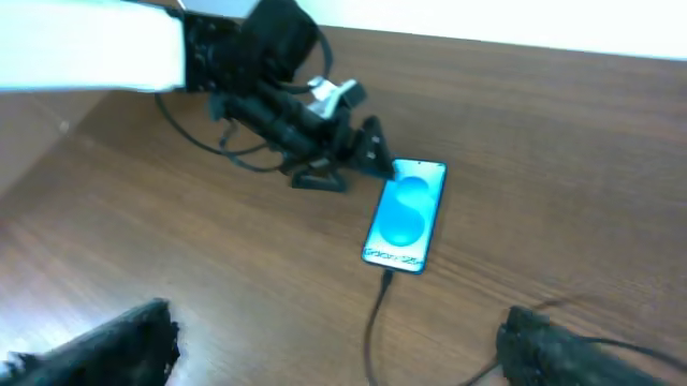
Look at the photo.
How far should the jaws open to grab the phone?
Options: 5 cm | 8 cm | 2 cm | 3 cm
8 cm
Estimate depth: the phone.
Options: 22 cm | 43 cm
43 cm
